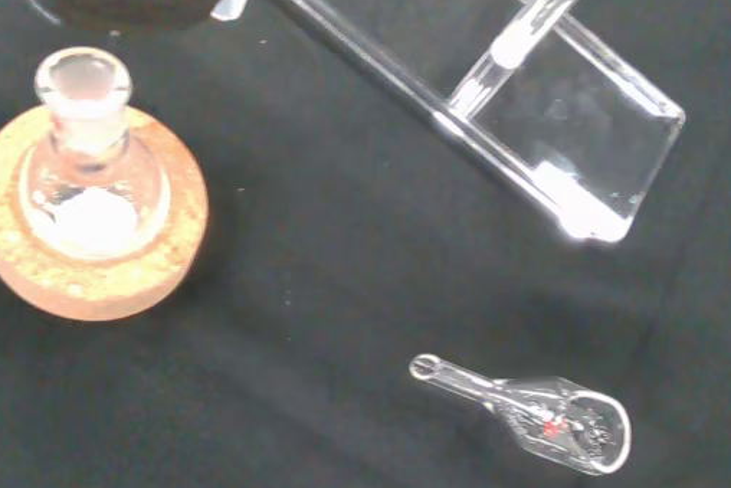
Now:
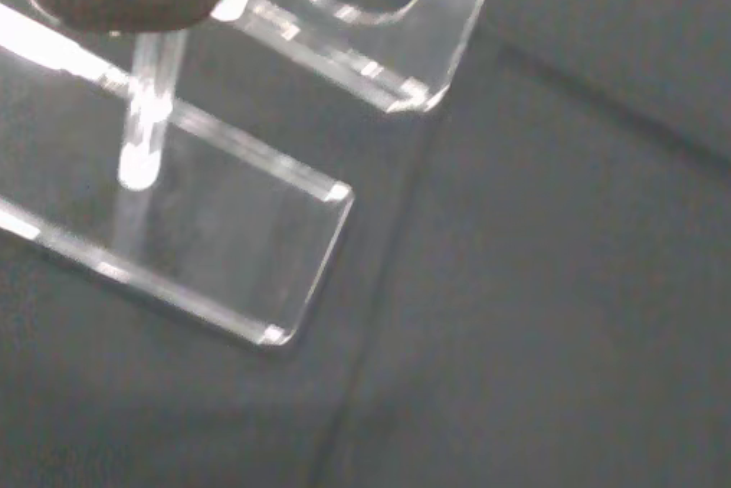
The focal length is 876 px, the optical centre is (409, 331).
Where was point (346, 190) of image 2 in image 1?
[678, 110]
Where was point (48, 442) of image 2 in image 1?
[410, 282]
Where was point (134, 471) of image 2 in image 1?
[477, 326]
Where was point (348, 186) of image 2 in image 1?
[680, 107]
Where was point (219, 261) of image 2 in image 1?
[562, 151]
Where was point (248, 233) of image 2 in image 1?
[589, 132]
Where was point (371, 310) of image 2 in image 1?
[687, 229]
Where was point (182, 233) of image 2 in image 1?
[533, 119]
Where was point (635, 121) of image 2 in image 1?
out of view
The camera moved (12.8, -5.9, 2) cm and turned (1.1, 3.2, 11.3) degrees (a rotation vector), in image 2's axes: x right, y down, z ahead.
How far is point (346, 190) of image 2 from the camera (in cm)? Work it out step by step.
Match in image 1: (678, 110)
Lens distortion: small
With the camera's turn undone = (678, 110) rotated by (-1.1, -3.2, -11.3) degrees = (579, 88)
Shift in x = 579 - 346 = 233 px
Pixels from centre = 579 - 409 = 170 px
Depth = (focal length * move right - pixels from centre * move ahead) / shift = (876 * 12.8 - 170 * 2) / 233 = (11212.8 - 340) / 233 = 10872.8 / 233 = 46.7 cm
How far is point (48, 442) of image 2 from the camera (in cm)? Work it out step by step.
Match in image 1: (410, 282)
Lens distortion: small
With the camera's turn undone = (410, 282) rotated by (-1.1, -3.2, -11.3) degrees = (353, 304)
Shift in x = 353 - 48 = 305 px
Pixels from centre = 353 - 409 = -56 px
Depth = (focal length * move right - pixels from centre * move ahead) / shift = (876 * 12.8 - (-56) * 2) / 305 = (11212.8 - (-112)) / 305 = 11324.8 / 305 = 37.1 cm
